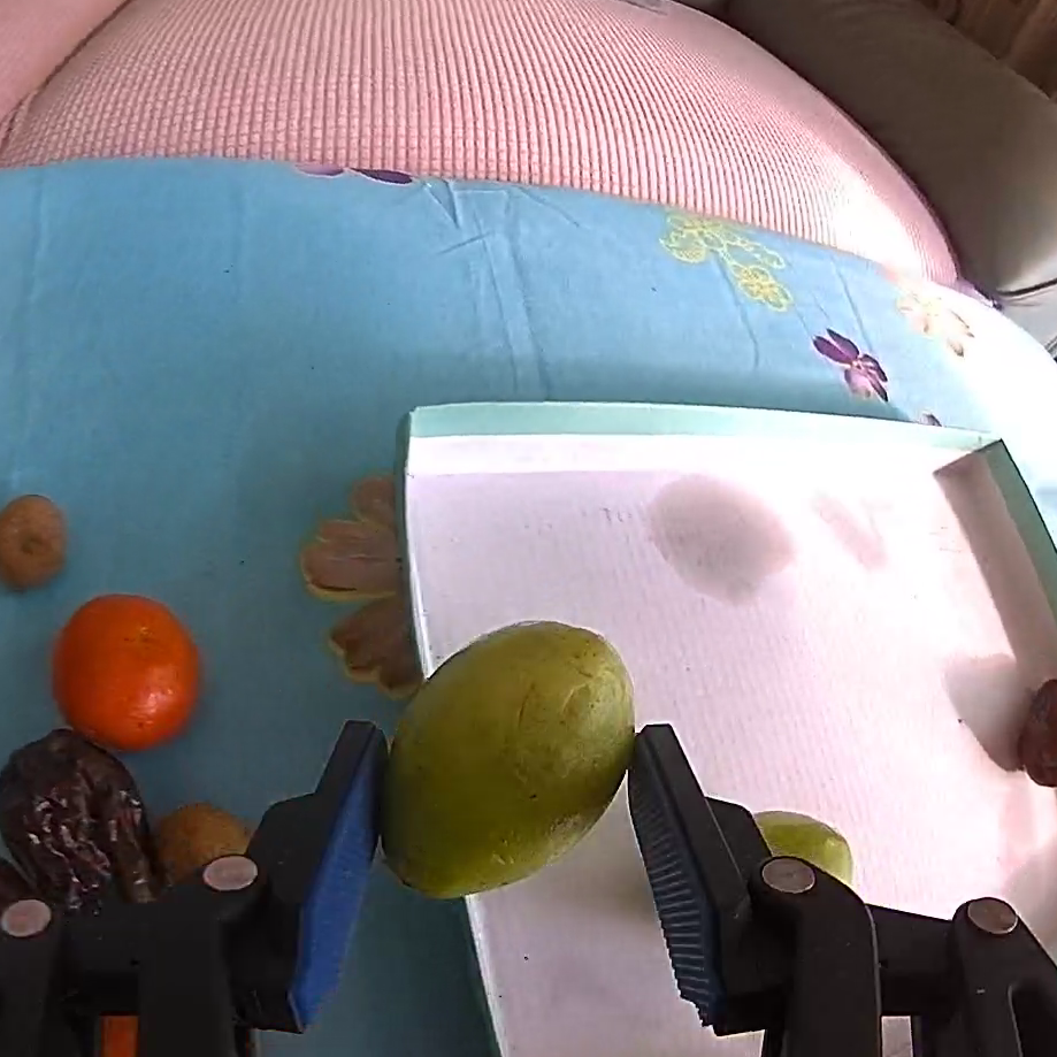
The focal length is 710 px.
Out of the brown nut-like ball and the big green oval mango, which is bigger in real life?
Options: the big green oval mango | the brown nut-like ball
the big green oval mango
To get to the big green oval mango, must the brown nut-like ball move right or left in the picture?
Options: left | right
right
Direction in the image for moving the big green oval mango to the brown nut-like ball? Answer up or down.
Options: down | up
up
